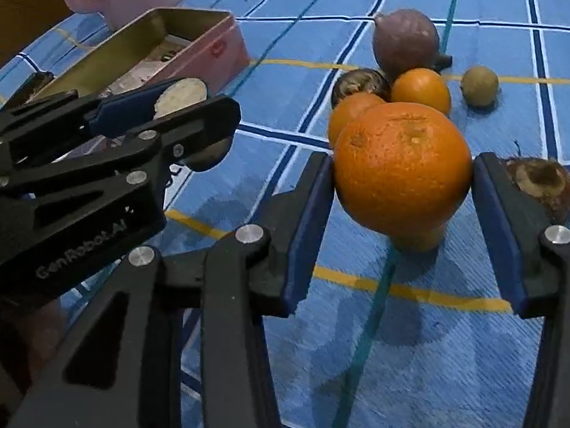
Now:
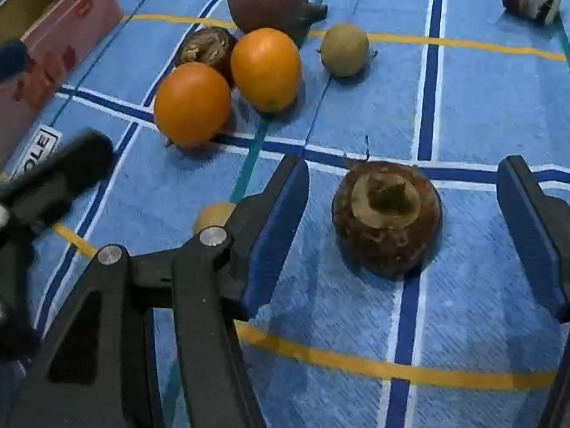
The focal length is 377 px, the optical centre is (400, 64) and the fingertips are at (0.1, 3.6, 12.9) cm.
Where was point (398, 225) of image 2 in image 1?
[553, 194]
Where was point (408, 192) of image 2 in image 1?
[556, 171]
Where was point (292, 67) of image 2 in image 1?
[447, 97]
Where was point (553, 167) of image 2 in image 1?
out of view
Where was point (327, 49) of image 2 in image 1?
[468, 85]
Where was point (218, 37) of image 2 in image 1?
[372, 76]
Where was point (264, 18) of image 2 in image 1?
[412, 61]
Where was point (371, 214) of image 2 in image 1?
[533, 188]
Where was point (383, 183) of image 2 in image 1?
[537, 168]
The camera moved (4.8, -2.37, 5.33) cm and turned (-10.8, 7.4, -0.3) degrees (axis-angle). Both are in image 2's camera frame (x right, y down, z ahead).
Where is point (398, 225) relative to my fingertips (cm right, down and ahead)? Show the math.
In image 1: (553, 194)
Lens distortion: noticeable, but triangulation still works here
Without the rotation = (553, 194) rotated by (10.8, -7.4, 0.3) degrees = (493, 115)
Parallax in y = 115 - 225 = -110 px
Pixels from centre = 115 - 64 = 51 px
Depth = (focal length * move down - pixels from centre * move ahead) / parallax = (377 * (-2.37) - 51 * 5.33) / (-110) = (-893.49 - 271.83) / (-110) = -1165.32 / (-110) = 10.6 cm
Right of the camera ~ 0.0 cm
Down from the camera ~ 4.8 cm
From the fingertips = (right, down, depth) - fingertips = (0.0, 4.8, 10.6) - (0.1, 3.6, 12.9) = (-0.1, 1.2, -2.3) cm
Between the fingers? maybe
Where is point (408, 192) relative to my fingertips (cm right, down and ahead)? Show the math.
In image 1: (556, 171)
Lens distortion: too large to triangulate
Depth by eye ~ 11.7 cm
Right of the camera = (x - centre x) * depth / focal length = (408 - 400) * 11.7 / 377 = 0.2 cm
Down from the camera = (y - centre y) * depth / focal length = (192 - 64) * 11.7 / 377 = 4.0 cm
From the fingertips = (right, down, depth) - fingertips = (0.2, 4.0, 11.7) - (0.1, 3.6, 12.9) = (0.1, 0.4, -1.2) cm
Between the fingers? yes
